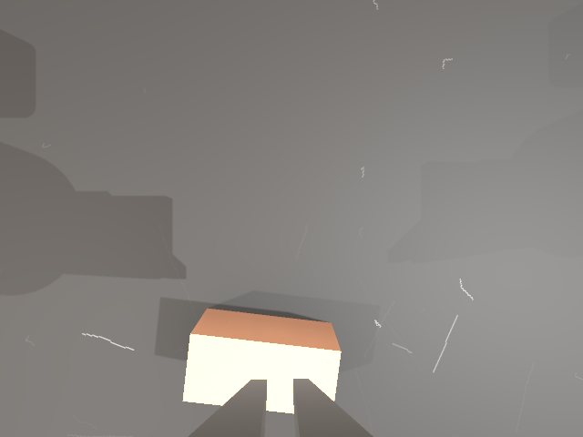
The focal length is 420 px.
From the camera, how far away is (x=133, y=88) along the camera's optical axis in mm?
199

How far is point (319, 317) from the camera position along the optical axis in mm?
207

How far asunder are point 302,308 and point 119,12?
0.544ft

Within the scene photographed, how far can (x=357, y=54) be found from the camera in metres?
0.199

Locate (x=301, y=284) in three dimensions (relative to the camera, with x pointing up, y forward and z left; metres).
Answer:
(-0.033, 0.206, -0.005)

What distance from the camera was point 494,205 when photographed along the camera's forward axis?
20.5 centimetres

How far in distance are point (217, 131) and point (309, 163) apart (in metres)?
0.047

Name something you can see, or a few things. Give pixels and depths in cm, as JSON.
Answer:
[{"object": "block", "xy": [259, 354], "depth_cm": 17.1}]

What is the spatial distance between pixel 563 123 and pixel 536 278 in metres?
0.077

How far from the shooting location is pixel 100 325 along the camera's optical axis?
0.206m

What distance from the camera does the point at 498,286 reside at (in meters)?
0.208

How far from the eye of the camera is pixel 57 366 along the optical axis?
0.207 metres

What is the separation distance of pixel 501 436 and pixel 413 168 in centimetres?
14.4

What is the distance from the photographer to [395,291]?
0.207m

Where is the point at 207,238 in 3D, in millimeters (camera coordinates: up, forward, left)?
(-10, 204, 41)
